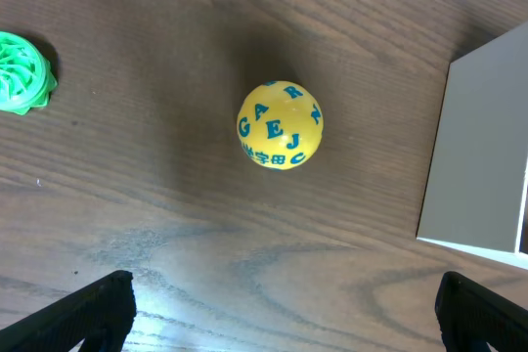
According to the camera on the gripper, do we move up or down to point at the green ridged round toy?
up
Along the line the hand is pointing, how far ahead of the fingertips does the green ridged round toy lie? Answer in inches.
5.7 in
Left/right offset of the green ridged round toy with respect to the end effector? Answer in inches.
left by 7.1 in
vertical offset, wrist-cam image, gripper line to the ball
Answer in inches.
up by 0.4 in
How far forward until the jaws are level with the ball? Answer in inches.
5.4 in
